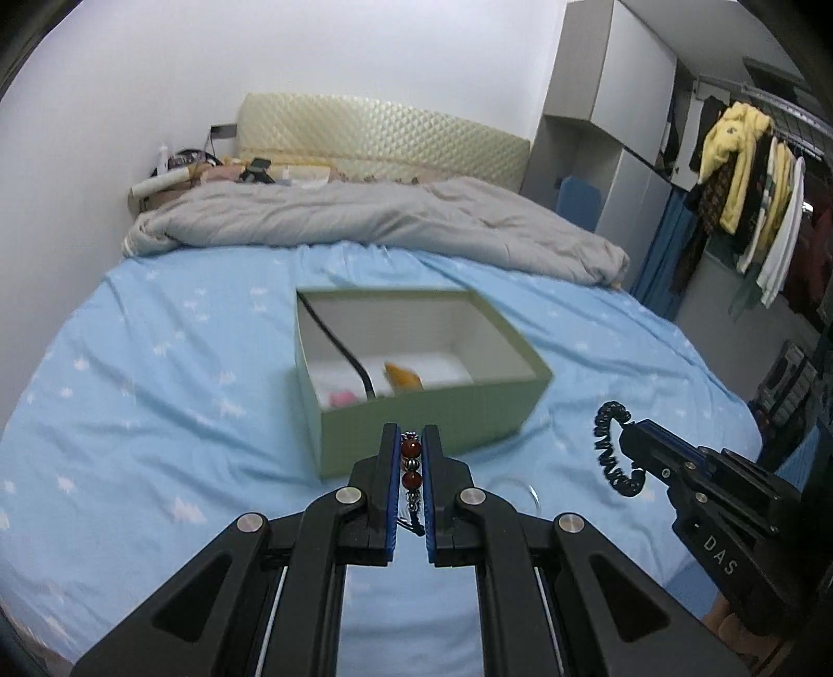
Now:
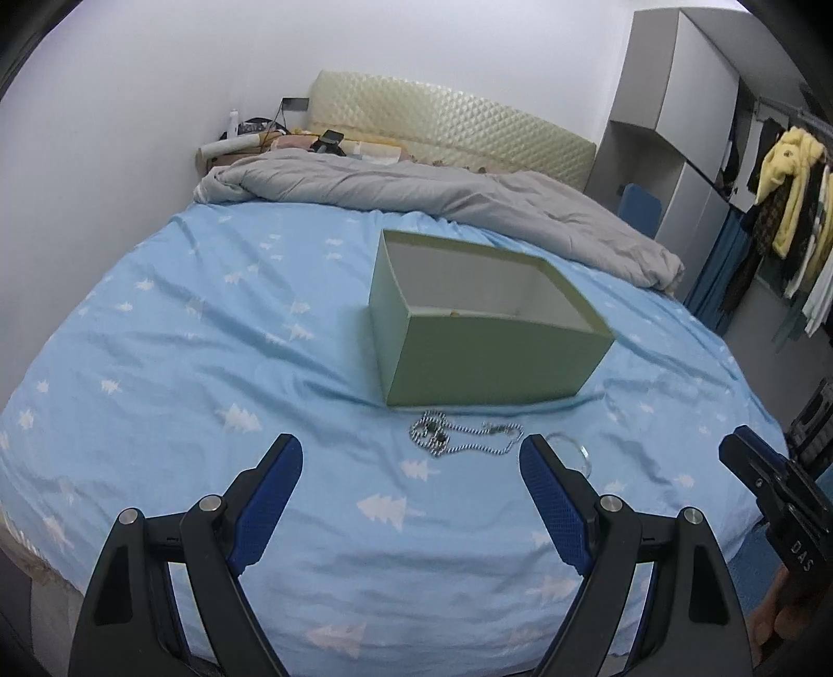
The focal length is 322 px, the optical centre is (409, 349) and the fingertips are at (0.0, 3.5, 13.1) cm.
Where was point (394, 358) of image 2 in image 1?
[317, 438]
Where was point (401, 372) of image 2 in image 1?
[326, 451]
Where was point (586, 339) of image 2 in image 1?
[523, 386]
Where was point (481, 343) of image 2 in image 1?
[404, 417]
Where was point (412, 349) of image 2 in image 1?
[330, 435]
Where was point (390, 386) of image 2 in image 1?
[320, 461]
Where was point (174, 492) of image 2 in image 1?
[143, 586]
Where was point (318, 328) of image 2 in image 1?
[247, 400]
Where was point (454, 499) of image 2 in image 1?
[397, 568]
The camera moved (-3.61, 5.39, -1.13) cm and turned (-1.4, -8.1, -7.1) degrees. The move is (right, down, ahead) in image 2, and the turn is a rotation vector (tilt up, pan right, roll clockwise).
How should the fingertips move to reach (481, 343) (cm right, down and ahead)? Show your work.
In image 1: (404, 417)
Lens distortion: small
Without the rotation = (404, 417) rotated by (1.4, 8.1, 7.1) degrees = (442, 411)
Shift in y = 411 - 343 = 68 px
Pixels from centre = 411 - 349 = 62 px
Depth = (focal length · move down - pixels from centre · move ahead) / shift = (322 · 5.39 - 62 · (-1.13)) / 68 = (1735.58 - (-70.06)) / 68 = 1805.64 / 68 = 26.6 cm
Right of the camera = (x - centre x) · depth / focal length = (481 - 409) · 26.6 / 322 = 5.9 cm
Down from the camera = (y - centre y) · depth / focal length = (343 - 349) · 26.6 / 322 = -0.5 cm
Offset = (right, down, depth) - fingertips = (5.9, -0.5, 26.6) - (0.0, 3.5, 13.1) = (5.9, -4.0, 13.5) cm
Between the fingers? no
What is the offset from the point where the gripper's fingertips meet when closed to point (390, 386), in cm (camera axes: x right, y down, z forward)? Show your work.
In image 1: (320, 461)
Lens distortion: too large to triangulate
Estimated depth ≈ 28.4 cm
Right of the camera = (x - centre x) · depth / focal length = (390 - 409) · 28.4 / 322 = -1.7 cm
Down from the camera = (y - centre y) · depth / focal length = (386 - 349) · 28.4 / 322 = 3.3 cm
Offset = (right, down, depth) - fingertips = (-1.7, 3.3, 28.4) - (0.0, 3.5, 13.1) = (-1.7, -0.2, 15.3) cm
Between the fingers? no
